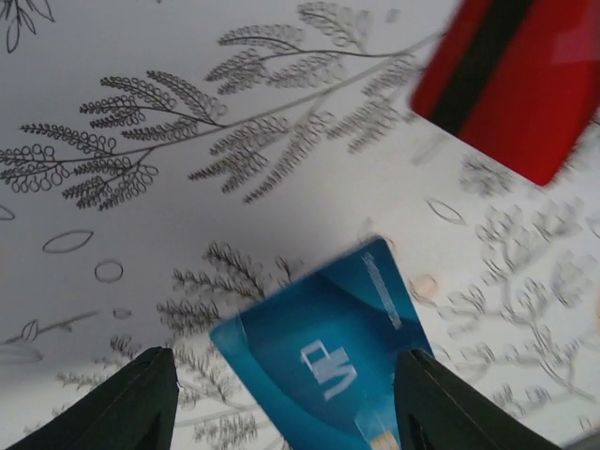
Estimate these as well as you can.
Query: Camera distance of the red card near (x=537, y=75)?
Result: 11 cm
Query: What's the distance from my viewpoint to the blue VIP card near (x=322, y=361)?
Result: 12 cm
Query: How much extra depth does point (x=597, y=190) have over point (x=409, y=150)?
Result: 2 cm
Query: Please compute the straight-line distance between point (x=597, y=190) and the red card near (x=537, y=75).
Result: 4 cm
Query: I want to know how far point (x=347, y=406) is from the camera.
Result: 13 cm
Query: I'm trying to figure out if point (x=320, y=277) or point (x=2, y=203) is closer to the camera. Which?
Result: point (x=2, y=203)
